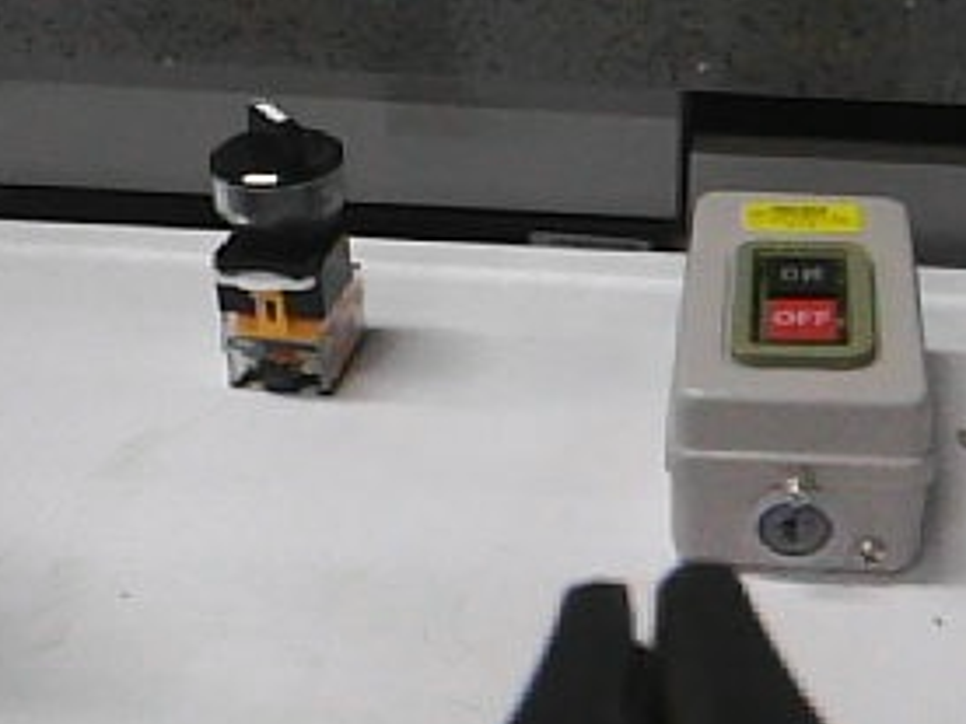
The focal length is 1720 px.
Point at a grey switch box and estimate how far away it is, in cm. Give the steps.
Location: (799, 442)
Endpoints: (673, 382), (925, 382)
Size in pixels = 925 - 673 = 252 px
Real size ≈ 5.6 cm
Depth = focal length × real size / size in pixels = 1720 × 5.6 / 252 = 38.2 cm
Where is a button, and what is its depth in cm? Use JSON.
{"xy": [806, 320], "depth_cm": 39.9}
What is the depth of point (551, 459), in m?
0.442
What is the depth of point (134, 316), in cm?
50.3
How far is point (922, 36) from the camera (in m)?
0.487
